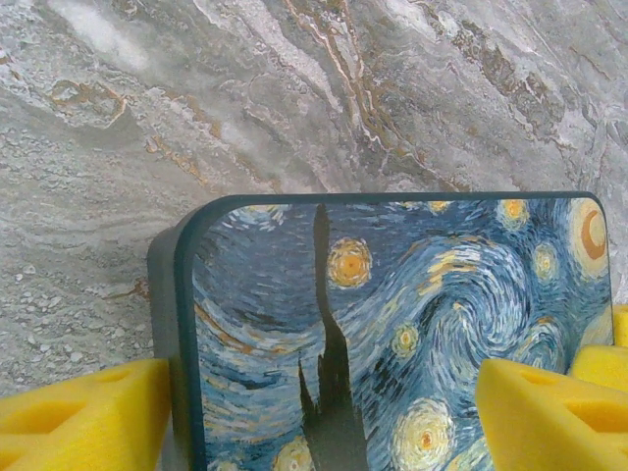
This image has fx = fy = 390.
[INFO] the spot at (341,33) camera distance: 0.189m.
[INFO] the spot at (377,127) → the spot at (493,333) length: 0.118m.
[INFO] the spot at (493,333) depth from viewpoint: 0.120m.
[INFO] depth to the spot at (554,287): 0.139m.
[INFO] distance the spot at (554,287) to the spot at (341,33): 0.149m.
